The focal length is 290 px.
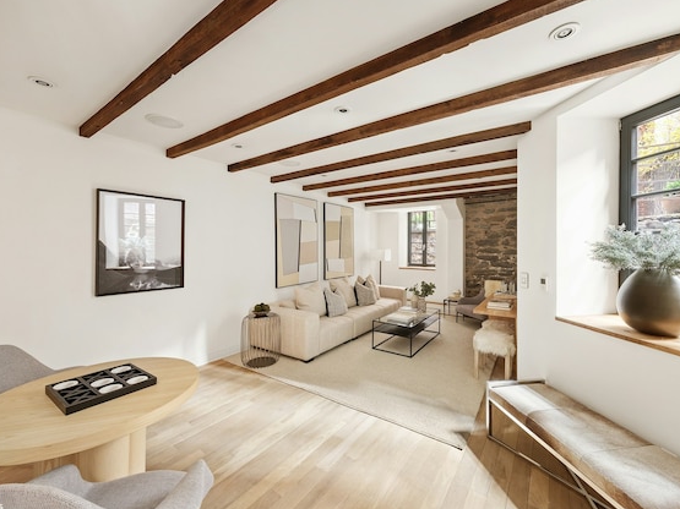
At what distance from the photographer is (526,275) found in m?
2.51

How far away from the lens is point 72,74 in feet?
6.17

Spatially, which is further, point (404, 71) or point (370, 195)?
point (370, 195)

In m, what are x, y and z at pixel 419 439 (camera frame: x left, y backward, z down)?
(-0.60, -2.15, 1.37)

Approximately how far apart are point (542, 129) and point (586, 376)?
6.16ft

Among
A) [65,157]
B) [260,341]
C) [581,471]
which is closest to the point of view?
[581,471]

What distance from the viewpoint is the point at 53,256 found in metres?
2.61

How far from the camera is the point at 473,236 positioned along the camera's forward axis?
6.12 m

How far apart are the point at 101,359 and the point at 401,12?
11.7 feet

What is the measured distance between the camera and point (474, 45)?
1466mm

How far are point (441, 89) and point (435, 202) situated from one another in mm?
4332

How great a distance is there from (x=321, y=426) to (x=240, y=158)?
300 centimetres

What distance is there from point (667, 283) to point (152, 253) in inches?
163

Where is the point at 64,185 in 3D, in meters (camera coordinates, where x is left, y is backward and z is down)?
(2.33, -2.66, -0.59)

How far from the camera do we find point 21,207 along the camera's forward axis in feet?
8.07

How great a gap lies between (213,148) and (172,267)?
136cm

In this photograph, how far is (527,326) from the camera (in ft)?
8.26

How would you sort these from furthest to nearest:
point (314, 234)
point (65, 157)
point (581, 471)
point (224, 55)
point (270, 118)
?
1. point (314, 234)
2. point (65, 157)
3. point (270, 118)
4. point (224, 55)
5. point (581, 471)

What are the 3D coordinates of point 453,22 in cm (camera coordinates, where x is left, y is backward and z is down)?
(-53, -133, -108)

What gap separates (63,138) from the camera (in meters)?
2.65

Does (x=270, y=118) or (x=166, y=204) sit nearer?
(x=270, y=118)

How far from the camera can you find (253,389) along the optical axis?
3.01m
